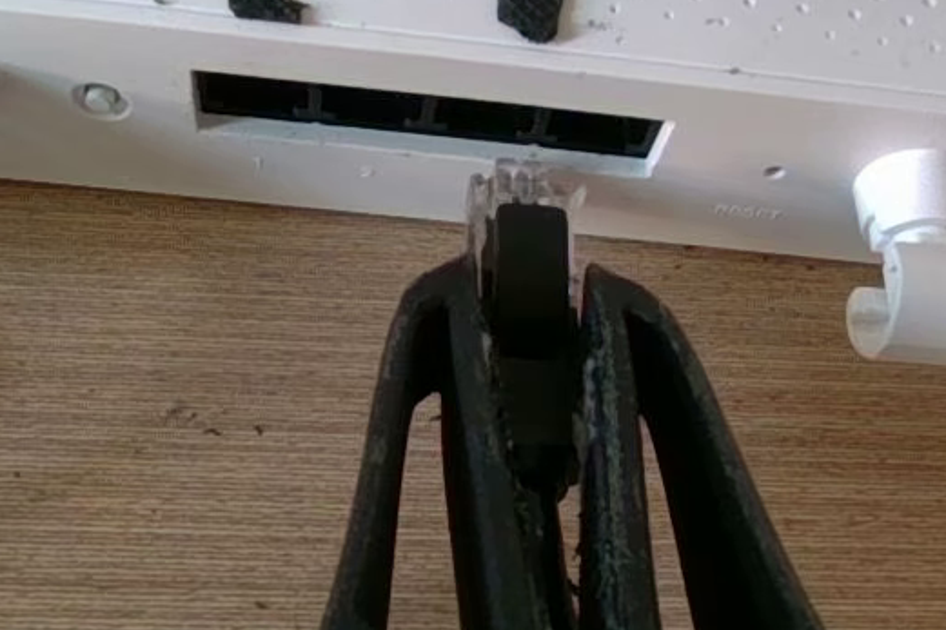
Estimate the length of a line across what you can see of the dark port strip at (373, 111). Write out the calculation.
True span ≈ 5.6 cm
Endpoints: (195, 96), (658, 137)
Span in pixels = √((658 - 195)² + (137 - 96)²) = 465 px
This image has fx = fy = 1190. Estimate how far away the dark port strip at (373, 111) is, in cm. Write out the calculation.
Depth = focal length · true span / span in pixels = 1190 · 5.6 / 465 = 14.3 cm
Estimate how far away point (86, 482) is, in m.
0.14
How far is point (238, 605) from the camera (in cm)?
13.4
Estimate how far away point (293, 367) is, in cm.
14.8
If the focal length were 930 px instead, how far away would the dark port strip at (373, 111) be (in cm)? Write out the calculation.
Depth = focal length · true span / span in pixels = 930 · 5.6 / 465 = 11.2 cm
